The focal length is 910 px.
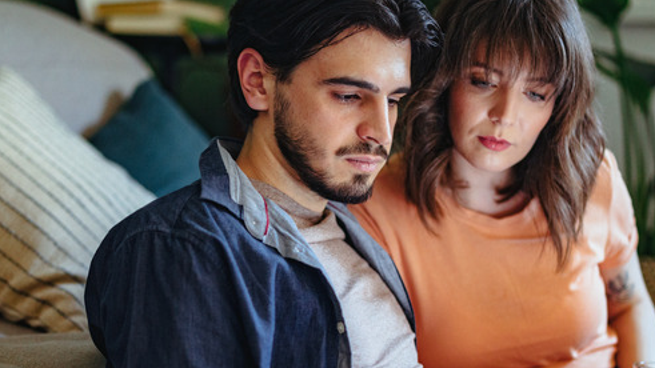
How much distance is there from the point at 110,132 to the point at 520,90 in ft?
2.80

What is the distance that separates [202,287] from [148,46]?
6.09ft

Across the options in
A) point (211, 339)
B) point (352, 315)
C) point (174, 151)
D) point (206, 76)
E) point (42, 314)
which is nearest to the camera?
point (211, 339)

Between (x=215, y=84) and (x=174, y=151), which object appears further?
(x=215, y=84)

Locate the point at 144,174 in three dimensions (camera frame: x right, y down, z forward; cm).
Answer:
(-34, -2, 169)

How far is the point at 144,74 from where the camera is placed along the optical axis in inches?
84.3

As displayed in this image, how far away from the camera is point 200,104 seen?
3.04 metres

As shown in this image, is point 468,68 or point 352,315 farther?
point 468,68

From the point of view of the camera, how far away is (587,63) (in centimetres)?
124

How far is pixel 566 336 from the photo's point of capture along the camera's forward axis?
1292 millimetres

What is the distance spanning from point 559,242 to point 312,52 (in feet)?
1.70

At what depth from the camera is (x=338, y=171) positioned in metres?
0.98

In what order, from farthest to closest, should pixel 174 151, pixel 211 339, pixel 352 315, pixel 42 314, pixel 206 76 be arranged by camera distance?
1. pixel 206 76
2. pixel 174 151
3. pixel 42 314
4. pixel 352 315
5. pixel 211 339

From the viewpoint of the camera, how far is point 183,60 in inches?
116

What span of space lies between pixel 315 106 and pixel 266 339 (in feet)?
0.87

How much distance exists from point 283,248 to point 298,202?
115 mm

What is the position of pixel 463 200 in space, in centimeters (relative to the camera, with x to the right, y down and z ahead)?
(19, 2, 132)

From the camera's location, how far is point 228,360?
0.82 meters

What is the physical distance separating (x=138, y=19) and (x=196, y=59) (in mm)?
584

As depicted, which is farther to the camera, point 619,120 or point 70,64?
point 619,120

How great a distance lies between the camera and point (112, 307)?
84cm

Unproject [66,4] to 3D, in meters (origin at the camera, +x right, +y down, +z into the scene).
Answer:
(-0.72, -0.49, 2.47)

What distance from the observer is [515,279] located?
1.28 m
